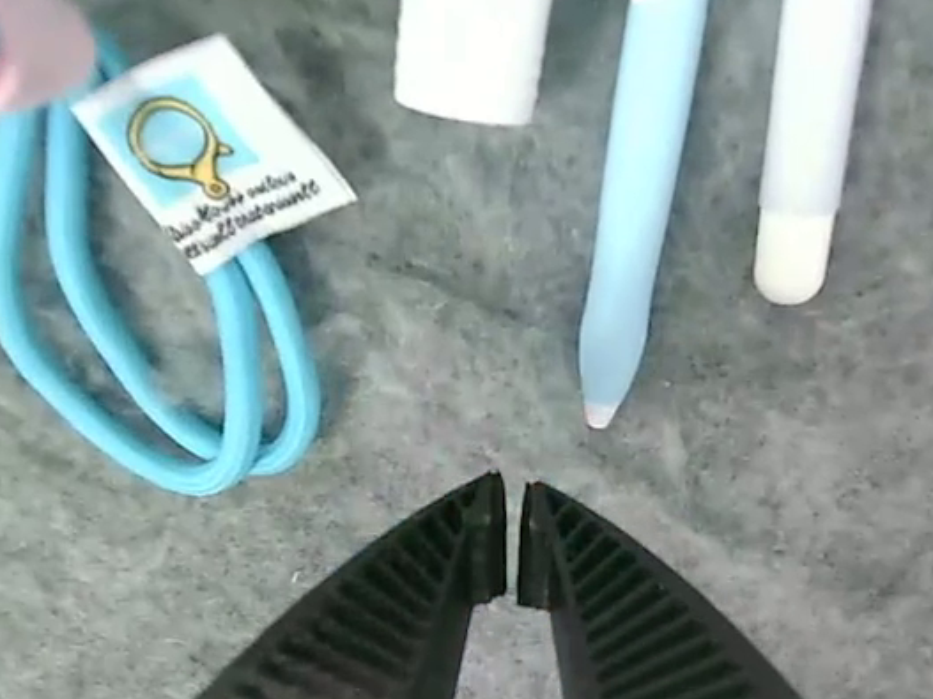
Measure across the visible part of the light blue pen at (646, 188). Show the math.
Physical size ≈ 1.1 cm
Edges: (602, 181), (673, 193)
Apparent size = √((673 - 602)² + (193 - 181)²) = 72 px
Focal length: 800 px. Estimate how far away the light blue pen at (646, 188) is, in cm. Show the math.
Depth = focal length × physical size / apparent size = 800 × 1.1 / 72 = 12.2 cm
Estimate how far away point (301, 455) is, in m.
0.149
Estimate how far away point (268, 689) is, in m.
0.085
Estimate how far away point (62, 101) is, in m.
0.124
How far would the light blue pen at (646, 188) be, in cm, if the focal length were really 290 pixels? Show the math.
Depth = focal length × physical size / apparent size = 290 × 1.1 / 72 = 4.4 cm
